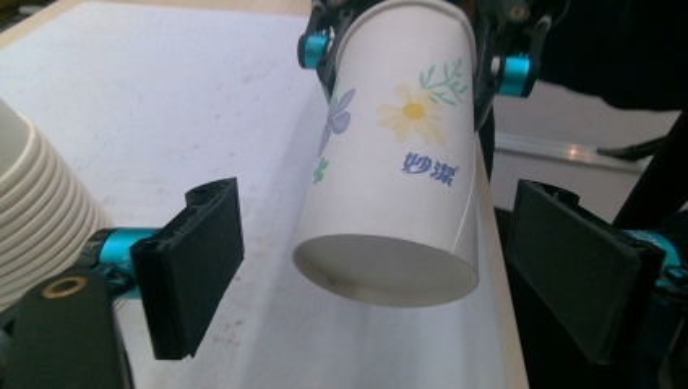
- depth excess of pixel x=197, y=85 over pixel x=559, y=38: 3.7 inches
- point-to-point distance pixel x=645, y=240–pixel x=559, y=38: 9.7 inches
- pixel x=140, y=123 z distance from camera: 12.1 inches
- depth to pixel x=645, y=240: 2.7 inches
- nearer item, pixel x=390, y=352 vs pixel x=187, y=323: pixel x=187, y=323
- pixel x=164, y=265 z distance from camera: 2.7 inches
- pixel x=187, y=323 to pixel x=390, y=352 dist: 5.4 inches
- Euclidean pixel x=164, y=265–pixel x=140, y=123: 11.3 inches
